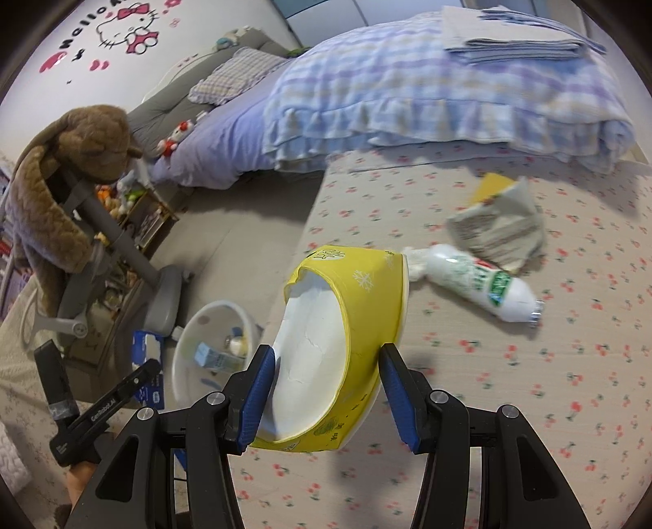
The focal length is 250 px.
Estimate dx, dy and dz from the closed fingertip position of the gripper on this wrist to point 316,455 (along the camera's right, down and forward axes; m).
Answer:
(-0.012, 0.120, 0.066)

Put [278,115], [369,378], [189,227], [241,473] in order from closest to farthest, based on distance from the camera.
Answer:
[369,378], [241,473], [278,115], [189,227]

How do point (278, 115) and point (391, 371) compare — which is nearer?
point (391, 371)

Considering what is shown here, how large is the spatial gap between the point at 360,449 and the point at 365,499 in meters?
0.051

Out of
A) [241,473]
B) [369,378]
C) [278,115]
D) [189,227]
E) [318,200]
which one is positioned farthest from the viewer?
[189,227]

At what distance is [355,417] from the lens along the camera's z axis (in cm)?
11.3

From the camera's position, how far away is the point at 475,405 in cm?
16.4

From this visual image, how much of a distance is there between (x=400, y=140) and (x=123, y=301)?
1745mm

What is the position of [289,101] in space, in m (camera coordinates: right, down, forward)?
(-0.071, -0.340, 0.366)

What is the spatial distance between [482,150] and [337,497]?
17.46 inches

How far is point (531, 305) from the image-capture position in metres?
0.153

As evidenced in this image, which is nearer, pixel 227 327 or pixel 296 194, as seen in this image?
pixel 227 327

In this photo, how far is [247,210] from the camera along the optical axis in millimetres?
1051

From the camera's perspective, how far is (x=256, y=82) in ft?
3.773

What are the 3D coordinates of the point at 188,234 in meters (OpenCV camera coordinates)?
(-0.784, -0.290, 1.237)

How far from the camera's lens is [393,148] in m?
0.333

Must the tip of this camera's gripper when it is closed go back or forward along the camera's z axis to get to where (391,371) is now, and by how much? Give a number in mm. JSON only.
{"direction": "back", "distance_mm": 35}

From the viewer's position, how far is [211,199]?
131.9 centimetres

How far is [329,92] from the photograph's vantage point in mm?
332

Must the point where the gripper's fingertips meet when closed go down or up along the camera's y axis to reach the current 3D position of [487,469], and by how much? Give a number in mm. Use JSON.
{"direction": "down", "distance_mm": 22}

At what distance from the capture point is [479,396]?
0.166 m

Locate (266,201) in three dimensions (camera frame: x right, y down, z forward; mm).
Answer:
(-265, -366, 1013)

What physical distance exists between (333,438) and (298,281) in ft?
0.271

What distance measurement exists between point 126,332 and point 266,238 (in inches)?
33.10

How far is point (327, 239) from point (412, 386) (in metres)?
0.254

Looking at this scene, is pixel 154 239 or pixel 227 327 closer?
pixel 227 327

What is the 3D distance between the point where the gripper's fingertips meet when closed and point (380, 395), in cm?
10.4
